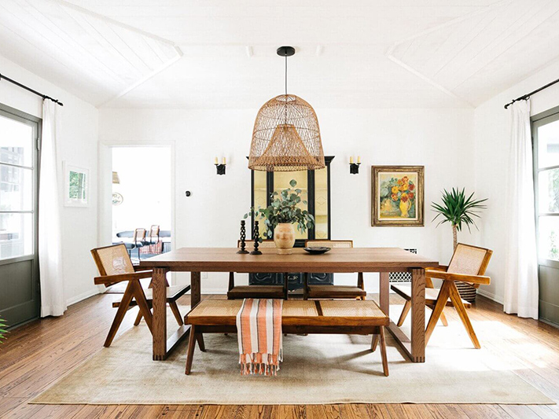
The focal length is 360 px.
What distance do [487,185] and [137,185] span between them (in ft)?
31.1

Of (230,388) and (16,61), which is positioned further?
(16,61)

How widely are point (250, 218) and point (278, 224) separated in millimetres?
2024

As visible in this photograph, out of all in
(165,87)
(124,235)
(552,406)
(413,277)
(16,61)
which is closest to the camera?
(552,406)

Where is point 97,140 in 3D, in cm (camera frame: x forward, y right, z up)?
(517, -258, 98)

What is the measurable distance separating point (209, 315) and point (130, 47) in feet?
8.96

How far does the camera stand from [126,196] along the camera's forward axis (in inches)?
433

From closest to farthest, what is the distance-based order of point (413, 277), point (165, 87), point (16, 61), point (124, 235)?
point (413, 277)
point (16, 61)
point (165, 87)
point (124, 235)

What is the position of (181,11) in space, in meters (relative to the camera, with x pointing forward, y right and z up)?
(2.88, -0.78, 1.57)

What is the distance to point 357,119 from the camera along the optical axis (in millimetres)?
5125

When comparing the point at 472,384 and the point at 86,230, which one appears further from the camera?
the point at 86,230

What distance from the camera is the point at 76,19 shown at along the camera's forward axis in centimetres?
298

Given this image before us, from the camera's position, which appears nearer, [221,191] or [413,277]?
[413,277]

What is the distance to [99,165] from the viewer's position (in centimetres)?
516

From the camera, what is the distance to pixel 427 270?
3.29m

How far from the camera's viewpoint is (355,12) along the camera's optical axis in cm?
287

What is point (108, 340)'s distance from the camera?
119 inches

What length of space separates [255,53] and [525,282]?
370 centimetres

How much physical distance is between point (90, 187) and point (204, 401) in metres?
3.82

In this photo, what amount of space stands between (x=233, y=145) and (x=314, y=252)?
2578 mm

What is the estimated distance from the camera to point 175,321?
375 cm

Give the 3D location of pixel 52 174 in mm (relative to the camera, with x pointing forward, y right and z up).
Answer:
(3965, -2456, 383)

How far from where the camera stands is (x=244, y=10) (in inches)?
112
